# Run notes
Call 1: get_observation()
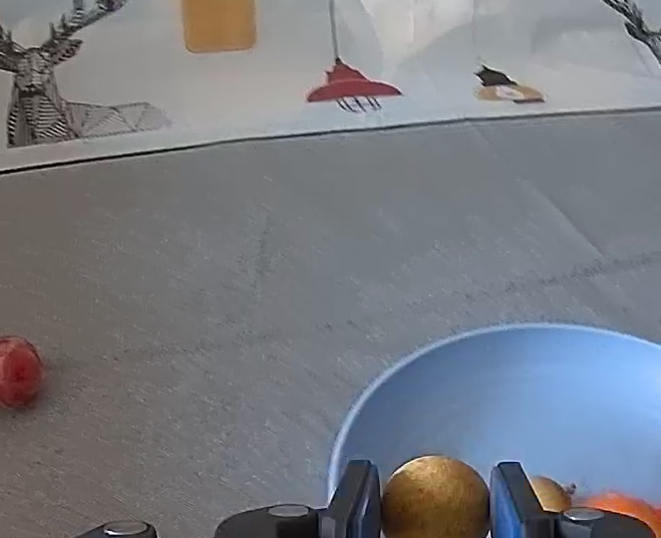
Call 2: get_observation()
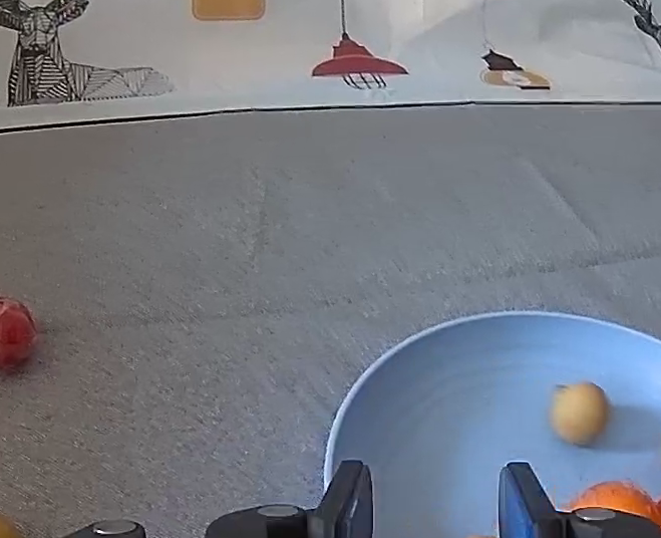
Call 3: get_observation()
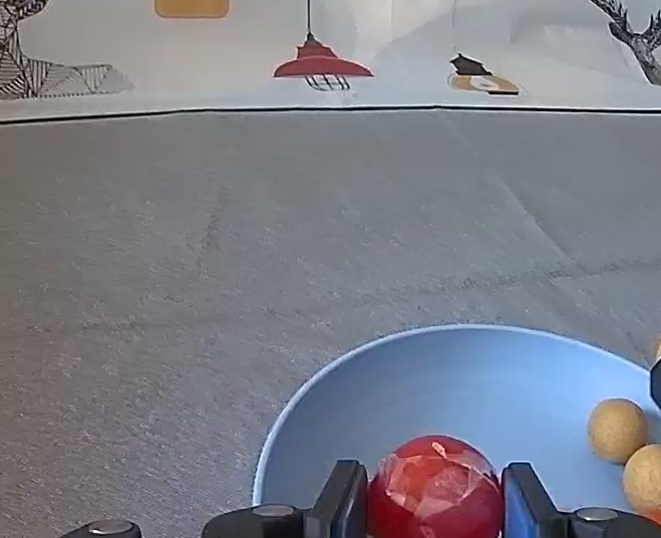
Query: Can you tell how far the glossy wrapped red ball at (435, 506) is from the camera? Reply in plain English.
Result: That's 133 millimeters.
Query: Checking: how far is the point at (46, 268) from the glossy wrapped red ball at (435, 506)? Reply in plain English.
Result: Roughly 274 millimeters in a straight line.
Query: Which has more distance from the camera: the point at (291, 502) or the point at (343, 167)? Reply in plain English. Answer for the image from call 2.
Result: The point at (343, 167), I'd say.
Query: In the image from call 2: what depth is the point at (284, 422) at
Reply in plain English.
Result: 300 millimeters.
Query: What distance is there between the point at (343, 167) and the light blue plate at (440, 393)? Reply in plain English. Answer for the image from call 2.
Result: Straight line: 209 millimeters.
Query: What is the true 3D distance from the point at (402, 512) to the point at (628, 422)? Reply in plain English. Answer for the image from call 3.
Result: Roughly 181 millimeters.
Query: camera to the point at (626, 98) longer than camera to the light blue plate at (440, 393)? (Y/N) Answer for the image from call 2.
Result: Y
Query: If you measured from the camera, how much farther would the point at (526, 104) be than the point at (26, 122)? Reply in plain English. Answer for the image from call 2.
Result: It's 109 millimeters deeper.
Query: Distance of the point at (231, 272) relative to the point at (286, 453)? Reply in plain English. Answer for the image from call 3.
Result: I'd say 139 millimeters.
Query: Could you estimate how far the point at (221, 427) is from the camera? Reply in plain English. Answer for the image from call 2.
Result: Roughly 295 millimeters from the viewpoint.
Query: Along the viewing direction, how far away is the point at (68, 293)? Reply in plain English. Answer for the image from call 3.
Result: Estimated at 340 millimeters.
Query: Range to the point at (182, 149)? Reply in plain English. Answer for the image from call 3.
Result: That's 464 millimeters.
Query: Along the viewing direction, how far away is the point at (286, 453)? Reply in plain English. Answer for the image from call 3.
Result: Its depth is about 250 millimeters.
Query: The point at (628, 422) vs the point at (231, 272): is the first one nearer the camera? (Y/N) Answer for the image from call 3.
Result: Y
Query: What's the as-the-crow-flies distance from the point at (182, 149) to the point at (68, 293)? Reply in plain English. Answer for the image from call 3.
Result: Approximately 154 millimeters.
